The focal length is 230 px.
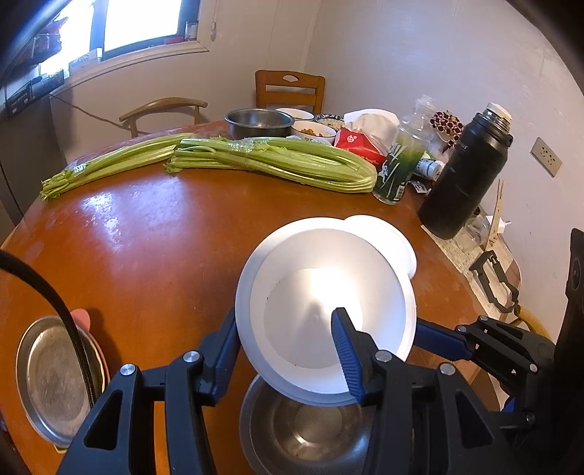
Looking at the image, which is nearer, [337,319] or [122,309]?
[337,319]

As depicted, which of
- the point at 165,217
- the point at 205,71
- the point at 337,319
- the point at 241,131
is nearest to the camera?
the point at 337,319

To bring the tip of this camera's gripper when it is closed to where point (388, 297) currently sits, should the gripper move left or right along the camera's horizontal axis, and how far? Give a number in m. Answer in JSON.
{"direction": "right", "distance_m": 0.065}

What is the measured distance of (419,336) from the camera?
118 mm

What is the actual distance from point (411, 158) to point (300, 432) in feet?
1.398

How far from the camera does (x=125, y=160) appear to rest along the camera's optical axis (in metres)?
0.346

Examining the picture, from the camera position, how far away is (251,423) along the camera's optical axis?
0.427ft

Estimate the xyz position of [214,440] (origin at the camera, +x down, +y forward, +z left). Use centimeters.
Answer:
(16.7, 14.2, 6.8)

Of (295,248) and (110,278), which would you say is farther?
(110,278)

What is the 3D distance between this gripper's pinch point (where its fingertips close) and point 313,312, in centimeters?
2.6

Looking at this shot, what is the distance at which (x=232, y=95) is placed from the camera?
1.030 m

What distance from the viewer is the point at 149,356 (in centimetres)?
17.8

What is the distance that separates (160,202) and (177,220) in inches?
2.42

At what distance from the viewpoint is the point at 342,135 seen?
1.375ft

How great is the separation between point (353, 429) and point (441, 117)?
798mm

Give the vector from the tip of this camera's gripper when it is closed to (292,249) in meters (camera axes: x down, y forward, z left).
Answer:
(-0.038, 0.007, -0.002)

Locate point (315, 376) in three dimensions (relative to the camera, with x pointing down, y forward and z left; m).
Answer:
(0.070, 0.116, -0.015)

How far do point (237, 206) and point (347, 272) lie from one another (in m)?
0.232

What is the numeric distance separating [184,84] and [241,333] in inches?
51.84

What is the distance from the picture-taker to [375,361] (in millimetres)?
74

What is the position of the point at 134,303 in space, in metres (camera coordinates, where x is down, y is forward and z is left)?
(0.055, 0.209, 0.178)

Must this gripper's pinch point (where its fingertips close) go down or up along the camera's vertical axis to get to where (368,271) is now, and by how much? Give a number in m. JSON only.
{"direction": "up", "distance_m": 0.024}

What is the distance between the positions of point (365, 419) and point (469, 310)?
0.265m

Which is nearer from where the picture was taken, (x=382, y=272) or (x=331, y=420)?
(x=382, y=272)

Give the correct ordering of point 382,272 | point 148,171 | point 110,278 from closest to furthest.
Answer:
point 382,272, point 110,278, point 148,171

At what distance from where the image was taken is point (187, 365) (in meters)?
0.070

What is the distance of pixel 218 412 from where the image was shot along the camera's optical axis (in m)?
0.161
